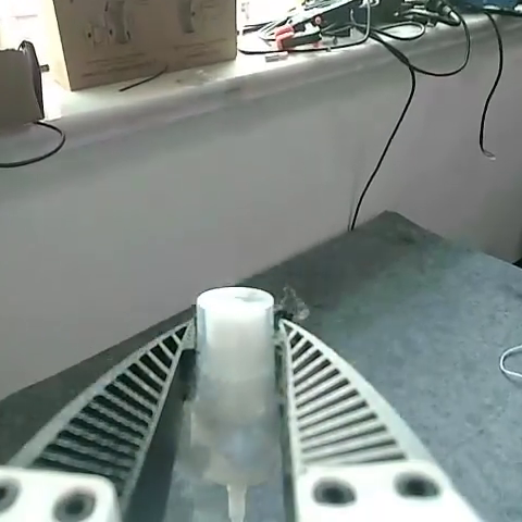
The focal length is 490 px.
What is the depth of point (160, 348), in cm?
11.9
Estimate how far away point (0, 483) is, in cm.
7.6
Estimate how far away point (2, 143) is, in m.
0.367
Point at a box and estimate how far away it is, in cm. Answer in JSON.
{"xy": [104, 42], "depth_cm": 44.5}
